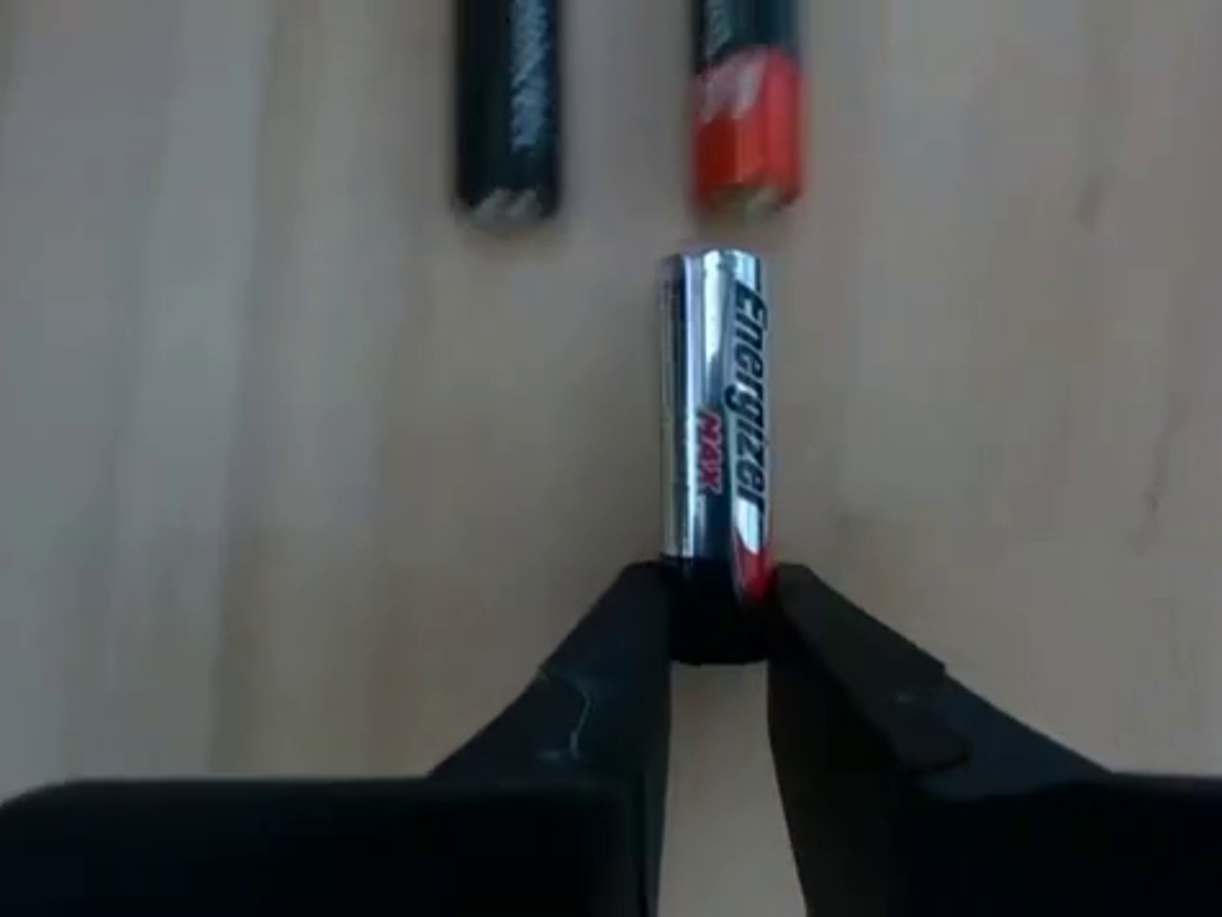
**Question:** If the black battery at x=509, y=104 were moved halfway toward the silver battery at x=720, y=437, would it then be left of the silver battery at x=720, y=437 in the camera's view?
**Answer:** Yes

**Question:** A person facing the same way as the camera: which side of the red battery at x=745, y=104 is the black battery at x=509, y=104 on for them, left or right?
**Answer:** Left

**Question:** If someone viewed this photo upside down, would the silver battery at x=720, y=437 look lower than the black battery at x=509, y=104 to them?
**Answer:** No

